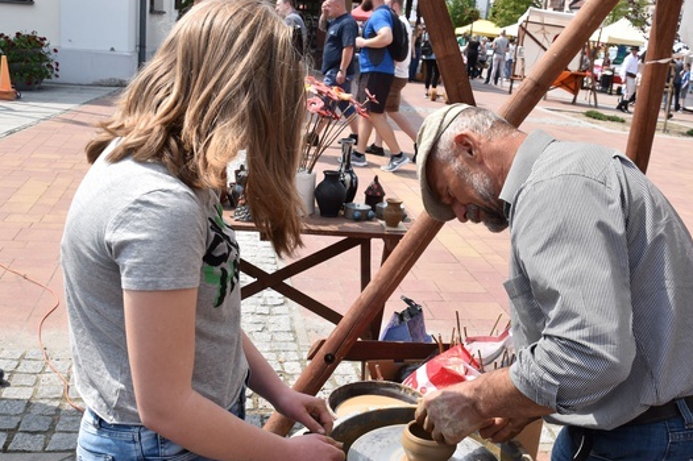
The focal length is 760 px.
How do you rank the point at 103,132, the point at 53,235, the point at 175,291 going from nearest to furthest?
the point at 175,291, the point at 103,132, the point at 53,235

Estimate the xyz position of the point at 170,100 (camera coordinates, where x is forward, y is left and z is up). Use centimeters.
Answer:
(144, 32, 24)

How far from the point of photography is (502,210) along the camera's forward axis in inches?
69.9

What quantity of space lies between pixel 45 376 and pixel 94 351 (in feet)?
8.65

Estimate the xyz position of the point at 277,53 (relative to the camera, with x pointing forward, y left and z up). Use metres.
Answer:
(1.47, 0.13, 0.33)

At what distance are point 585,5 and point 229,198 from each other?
5.87 feet

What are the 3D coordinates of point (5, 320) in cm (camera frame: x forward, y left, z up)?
(447, 196, -52)

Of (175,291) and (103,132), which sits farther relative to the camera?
(103,132)

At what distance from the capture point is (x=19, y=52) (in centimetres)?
1313

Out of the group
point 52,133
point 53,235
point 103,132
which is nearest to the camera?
point 103,132

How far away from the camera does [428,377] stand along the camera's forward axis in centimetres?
280

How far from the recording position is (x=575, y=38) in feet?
8.14

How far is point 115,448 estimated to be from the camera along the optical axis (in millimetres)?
1513

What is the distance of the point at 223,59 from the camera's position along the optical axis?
4.66 ft

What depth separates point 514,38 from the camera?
32.5 metres

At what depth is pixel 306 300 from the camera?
158 inches

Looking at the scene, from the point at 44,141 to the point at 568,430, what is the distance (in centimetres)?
847

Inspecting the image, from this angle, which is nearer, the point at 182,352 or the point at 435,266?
the point at 182,352

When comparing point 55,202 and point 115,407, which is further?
point 55,202

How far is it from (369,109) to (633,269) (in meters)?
7.08

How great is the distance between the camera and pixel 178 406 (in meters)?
1.37

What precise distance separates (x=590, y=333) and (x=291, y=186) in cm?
66

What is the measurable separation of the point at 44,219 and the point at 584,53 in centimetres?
2329
